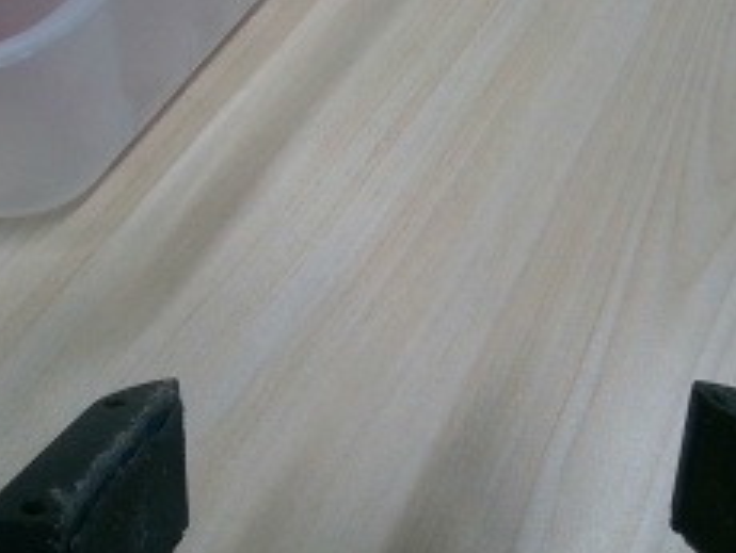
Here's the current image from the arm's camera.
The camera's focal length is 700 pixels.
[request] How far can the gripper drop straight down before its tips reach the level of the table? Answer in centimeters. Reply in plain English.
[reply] I'd estimate 3.0 cm.
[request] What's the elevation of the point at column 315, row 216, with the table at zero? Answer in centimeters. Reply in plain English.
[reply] It's 0.0 cm up.
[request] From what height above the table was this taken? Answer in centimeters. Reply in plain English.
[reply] The camera is at 13.5 cm.
